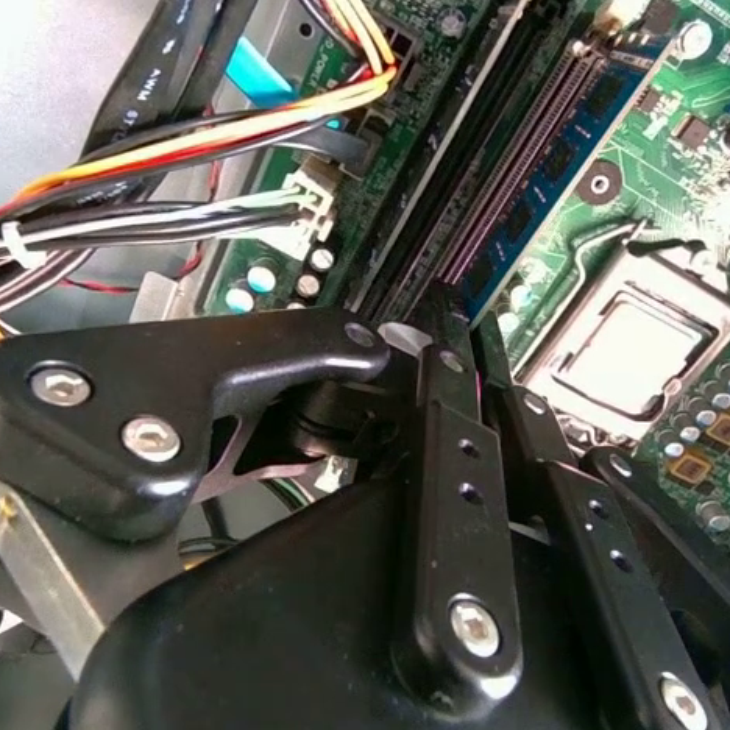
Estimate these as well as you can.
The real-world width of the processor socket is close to 2.2 inches.
